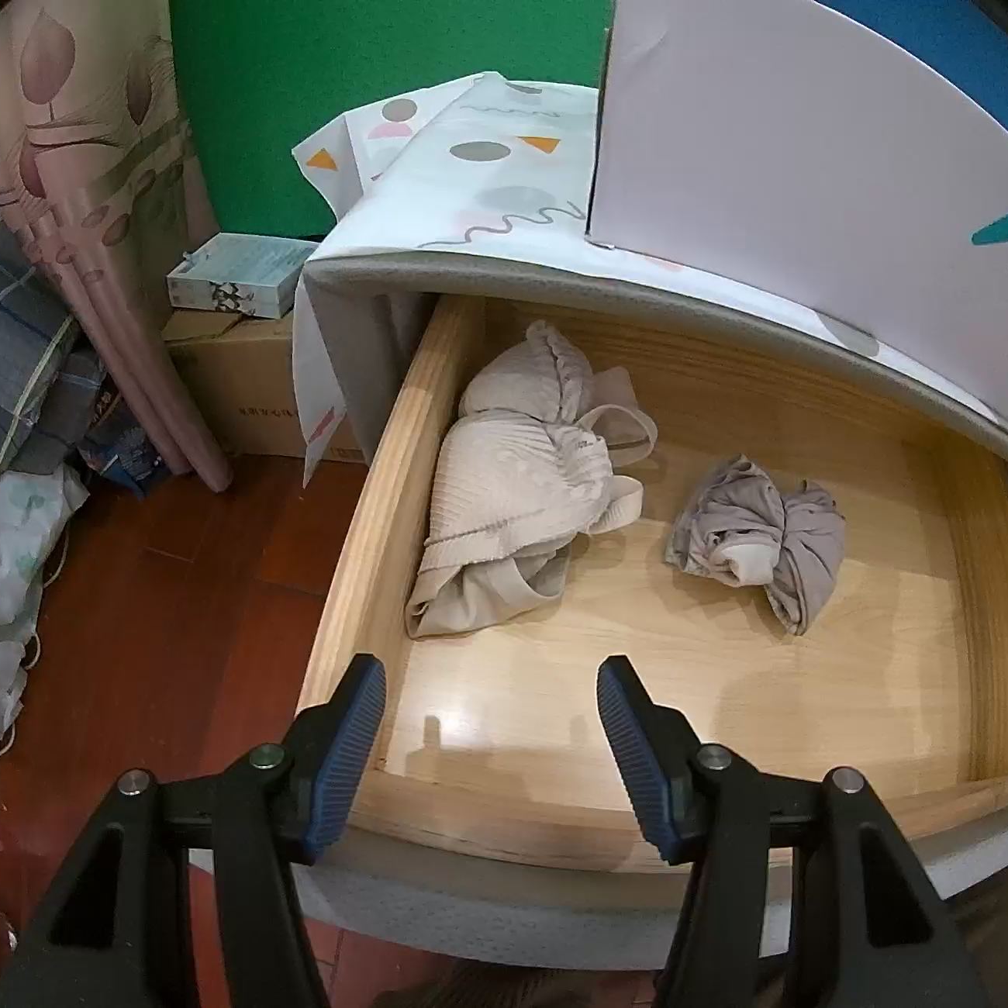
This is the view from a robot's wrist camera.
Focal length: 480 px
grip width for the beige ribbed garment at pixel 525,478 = 9.2 cm
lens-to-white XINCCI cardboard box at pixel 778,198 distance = 10.5 cm
